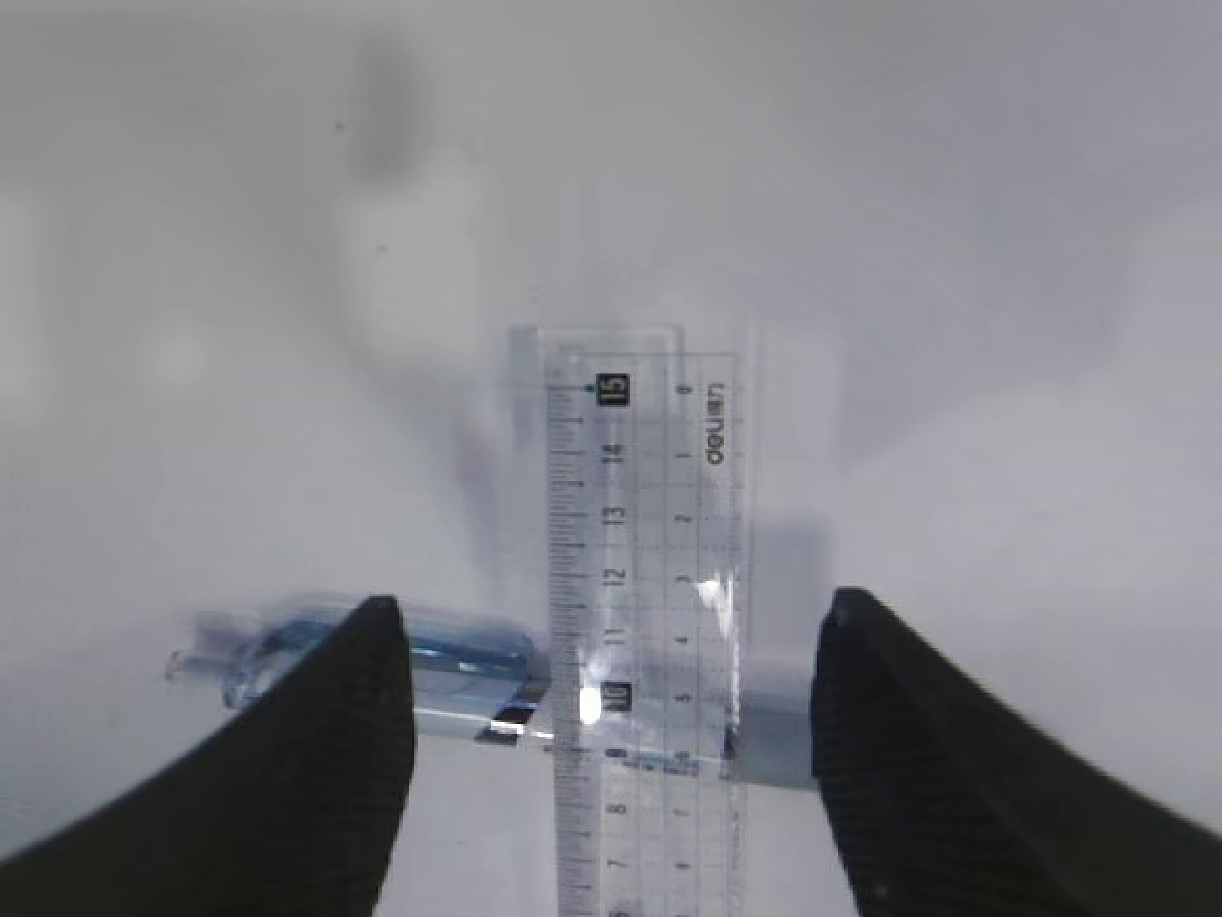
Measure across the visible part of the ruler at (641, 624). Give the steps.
True span ≈ 3.1 cm
Opposite edges: (550, 626), (741, 623)
Span in the image = √((741 - 550)² + (626 - 623)²) = 191 px
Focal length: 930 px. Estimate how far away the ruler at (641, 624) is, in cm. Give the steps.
Distance from the camera = focal length · true span / span in the image = 930 · 3.1 / 191 = 15.1 cm
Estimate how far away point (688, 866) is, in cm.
16.1
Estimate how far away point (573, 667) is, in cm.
15.6
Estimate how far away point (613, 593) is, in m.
0.153
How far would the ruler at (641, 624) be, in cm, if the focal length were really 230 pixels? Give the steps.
Distance from the camera = focal length · true span / span in the image = 230 · 3.1 / 191 = 3.7 cm
